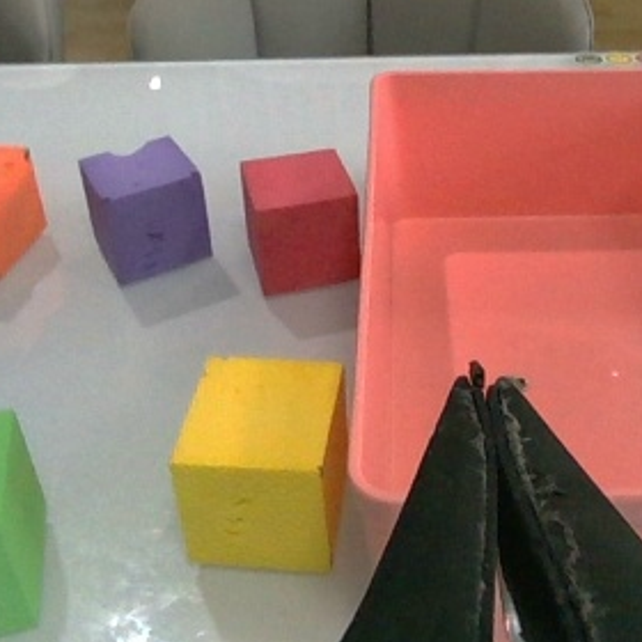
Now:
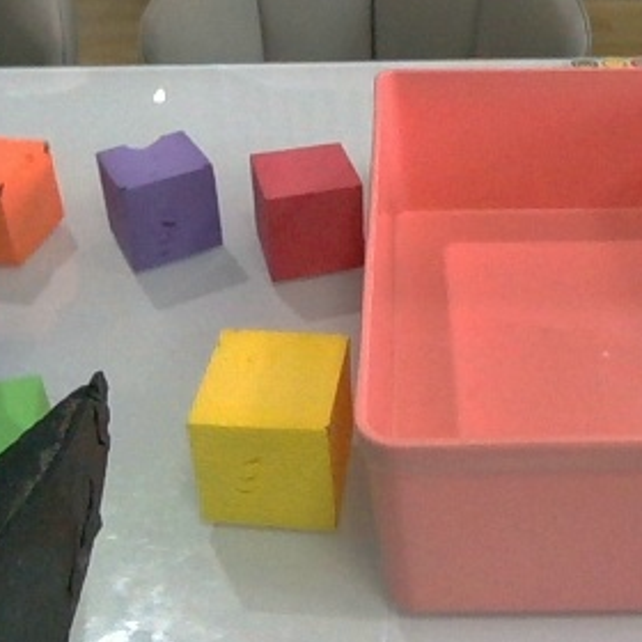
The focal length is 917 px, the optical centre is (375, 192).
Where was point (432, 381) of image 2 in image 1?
[431, 405]
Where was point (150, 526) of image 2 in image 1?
[132, 566]
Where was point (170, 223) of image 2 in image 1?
[156, 234]
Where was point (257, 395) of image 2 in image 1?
[245, 431]
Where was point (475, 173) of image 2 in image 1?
[476, 178]
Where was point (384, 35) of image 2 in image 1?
[380, 28]
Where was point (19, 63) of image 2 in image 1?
[5, 58]
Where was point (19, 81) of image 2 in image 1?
[3, 79]
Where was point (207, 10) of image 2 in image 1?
[198, 3]
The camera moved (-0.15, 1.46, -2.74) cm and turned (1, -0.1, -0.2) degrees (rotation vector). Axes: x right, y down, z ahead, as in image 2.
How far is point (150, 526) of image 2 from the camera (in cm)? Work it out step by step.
Same point in image 1: (132, 566)
Lens distortion: small
Without the rotation = (132, 566) rotated by (-1, 0.1, 0.2) degrees = (131, 584)
Parallax in y = 584 - 526 = 58 px
Pixels from centre = 584 - 192 = 392 px
Depth = (focal length × move down - pixels from centre × move ahead) / parallax = (917 × 1.46 - 392 × (-2.74)) / 58 = (1338.82 - (-1074.08)) / 58 = 2412.9 / 58 = 41.6 cm
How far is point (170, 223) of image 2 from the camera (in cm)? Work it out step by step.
Same point in image 1: (156, 234)
Lens distortion: small
Without the rotation = (156, 234) rotated by (-1, 0.1, 0.2) degrees = (157, 249)
Parallax in y = 249 - 223 = 26 px
Pixels from centre = 249 - 192 = 57 px
Depth = (focal length × move down - pixels from centre × move ahead) / parallax = (917 × 1.46 - 57 × (-2.74)) / 26 = (1338.82 - (-156.18)) / 26 = 1495 / 26 = 57.5 cm
